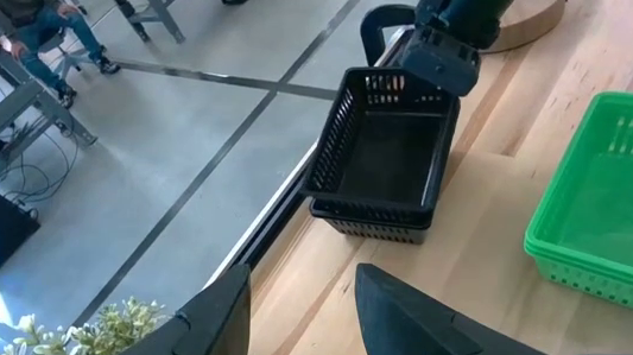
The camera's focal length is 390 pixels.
how far left or right do the fingers have to go to be in line with the green basket at column 587, row 233
Use a full sentence. In the left-right direction, the green basket at column 587, row 233 is displaced from the claw by 24.7 centimeters to the right.
The black slotted basket at column 381, row 153 is on the left or the right of the end effector? Use a full sentence. Measured against the claw, the black slotted basket at column 381, row 153 lies right.
Tell me how much farther the gripper must advance to line up with the black slotted basket at column 381, row 153. Use a full sentence. Ignoring sideways offset, the black slotted basket at column 381, row 153 is ahead of the fingertips along the gripper's pointing direction by 33.6 centimeters.
How much reach is still needed along the approach axis to get level with the green basket at column 587, row 233? Use a full sentence. The approach depth from the fingertips to the green basket at column 587, row 233 is about 19.3 centimeters.
